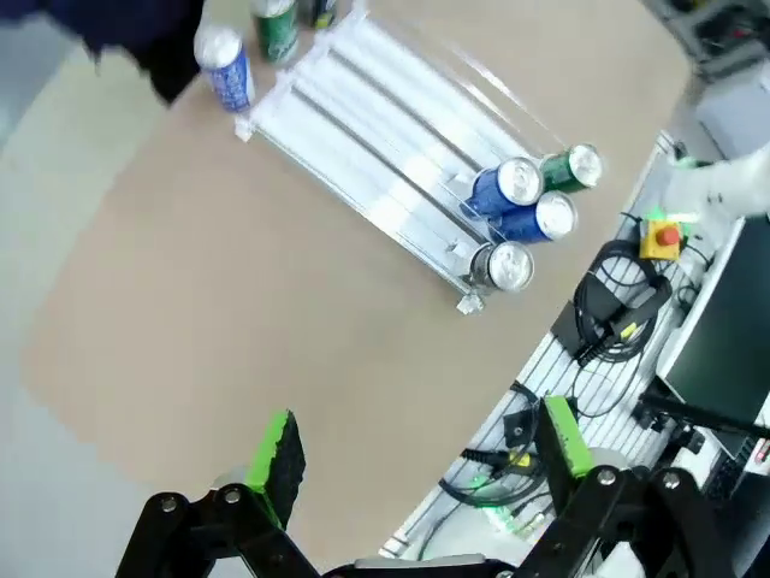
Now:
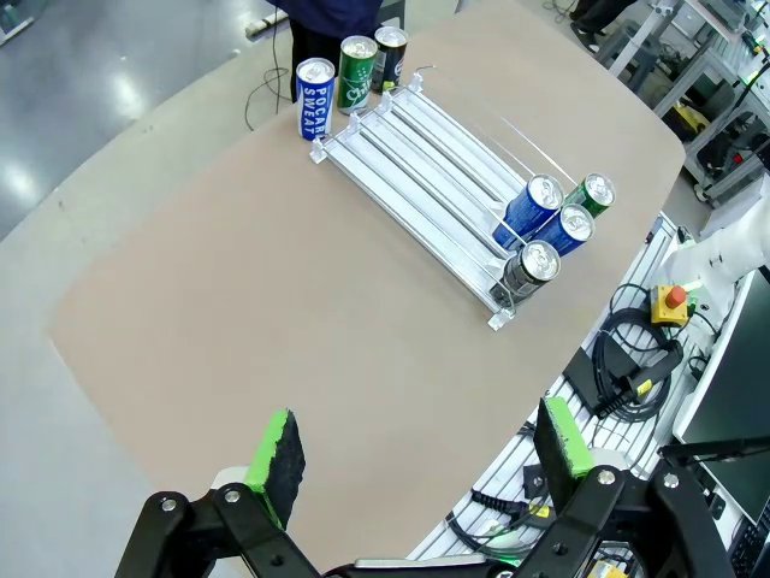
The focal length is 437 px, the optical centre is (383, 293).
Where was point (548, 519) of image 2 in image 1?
[526, 467]
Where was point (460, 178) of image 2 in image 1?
[418, 134]
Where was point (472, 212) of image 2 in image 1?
[435, 179]
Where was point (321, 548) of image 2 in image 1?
[314, 535]
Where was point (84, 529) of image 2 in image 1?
[107, 478]
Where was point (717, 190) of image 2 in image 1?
[715, 67]
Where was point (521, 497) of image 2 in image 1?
[502, 446]
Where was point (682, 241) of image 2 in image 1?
[679, 158]
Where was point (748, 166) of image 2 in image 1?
[751, 49]
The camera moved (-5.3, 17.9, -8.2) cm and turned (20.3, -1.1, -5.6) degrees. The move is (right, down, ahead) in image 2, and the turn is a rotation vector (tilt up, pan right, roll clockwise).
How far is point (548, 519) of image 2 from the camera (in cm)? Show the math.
Same point in image 1: (526, 467)
Lens distortion: too large to triangulate
Estimated depth ≈ 63.4 cm
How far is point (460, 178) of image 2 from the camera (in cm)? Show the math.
Same point in image 1: (418, 134)
Lens distortion: small
Without the rotation = (418, 134) rotated by (-20.3, 1.1, 5.6) degrees = (431, 299)
Parallax in y = 299 − 178 = 121 px
Pixels from centre = 299 − 293 = 6 px
Depth = (focal length × move down − pixels from centre × move ahead) / parallax = (437 × 17.9 − 6 × (-8.2)) / 121 = (7822.3 − (-49.2)) / 121 = 7871.5 / 121 = 65.1 cm
